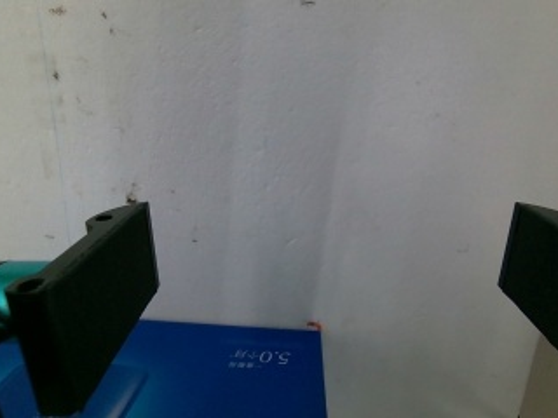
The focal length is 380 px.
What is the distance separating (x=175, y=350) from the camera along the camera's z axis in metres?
0.212

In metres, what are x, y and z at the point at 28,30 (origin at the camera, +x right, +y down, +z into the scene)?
(-0.128, -0.092, 0.197)

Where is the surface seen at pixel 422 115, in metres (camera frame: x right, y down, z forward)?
(0.077, -0.050, 0.198)

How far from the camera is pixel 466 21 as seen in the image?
0.185 m

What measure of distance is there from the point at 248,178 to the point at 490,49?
0.143 metres

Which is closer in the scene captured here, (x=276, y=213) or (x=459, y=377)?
(x=276, y=213)

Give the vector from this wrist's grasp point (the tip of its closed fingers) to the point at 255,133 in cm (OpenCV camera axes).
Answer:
(-2.7, -4.7, 9.3)

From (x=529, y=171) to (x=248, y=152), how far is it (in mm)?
156

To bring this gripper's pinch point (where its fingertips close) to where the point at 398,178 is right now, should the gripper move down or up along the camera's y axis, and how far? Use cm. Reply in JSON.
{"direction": "up", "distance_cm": 2.3}

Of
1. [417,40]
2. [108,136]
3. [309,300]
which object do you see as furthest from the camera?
[309,300]

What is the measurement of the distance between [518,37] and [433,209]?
3.84 inches

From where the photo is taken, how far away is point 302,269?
224 mm

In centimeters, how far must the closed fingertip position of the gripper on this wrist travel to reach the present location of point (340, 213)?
10.4

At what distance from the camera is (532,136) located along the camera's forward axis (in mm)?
198

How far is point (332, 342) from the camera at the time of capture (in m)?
0.236

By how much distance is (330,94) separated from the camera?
0.648 feet

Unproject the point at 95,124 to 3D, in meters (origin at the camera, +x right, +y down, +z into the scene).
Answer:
(-0.100, -0.046, 0.208)

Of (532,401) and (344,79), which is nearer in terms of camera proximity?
(344,79)

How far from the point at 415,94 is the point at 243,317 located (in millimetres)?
163

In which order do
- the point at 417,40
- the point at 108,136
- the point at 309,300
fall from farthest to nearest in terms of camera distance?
the point at 309,300, the point at 108,136, the point at 417,40

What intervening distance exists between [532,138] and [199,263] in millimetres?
200

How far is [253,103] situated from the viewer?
0.658ft

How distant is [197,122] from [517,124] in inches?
6.75

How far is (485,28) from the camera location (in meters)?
0.185

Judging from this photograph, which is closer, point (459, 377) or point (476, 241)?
point (476, 241)

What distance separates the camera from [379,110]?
19.8 centimetres

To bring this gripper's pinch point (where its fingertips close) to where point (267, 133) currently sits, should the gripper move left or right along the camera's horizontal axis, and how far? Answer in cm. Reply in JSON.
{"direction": "left", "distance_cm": 2.1}
